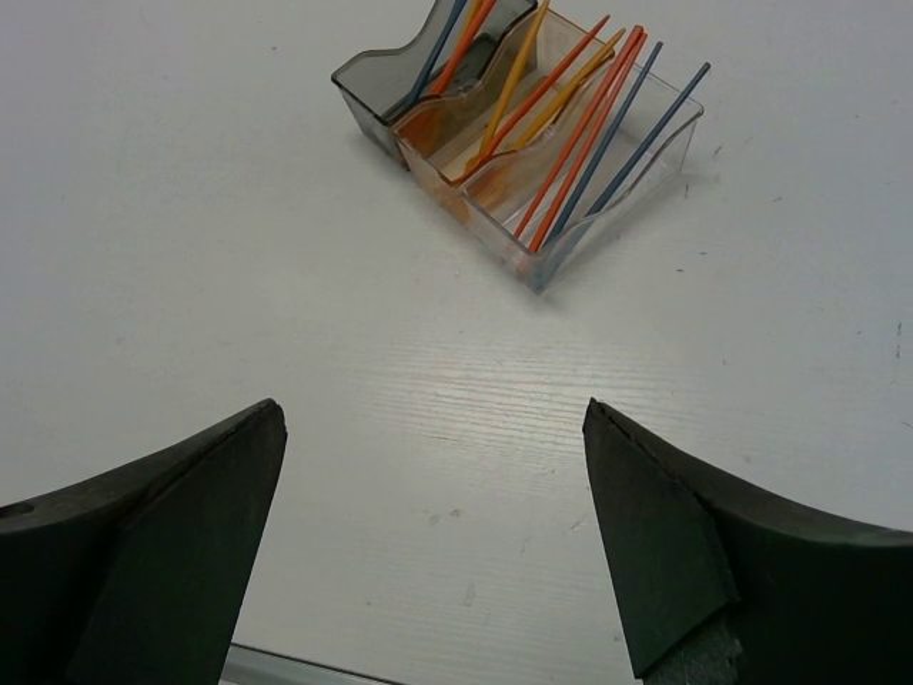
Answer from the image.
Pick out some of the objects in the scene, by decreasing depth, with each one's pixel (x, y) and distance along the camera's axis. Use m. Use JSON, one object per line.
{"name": "clear plastic organizer", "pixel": [375, 86], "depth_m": 0.470}
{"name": "clear plastic organizer", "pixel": [437, 139], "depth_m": 0.459}
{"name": "orange stick", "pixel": [440, 86], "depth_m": 0.456}
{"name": "yellow stick", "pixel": [515, 73], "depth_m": 0.430}
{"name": "yellow stick", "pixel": [605, 52], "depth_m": 0.394}
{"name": "orange stick", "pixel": [628, 60], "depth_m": 0.386}

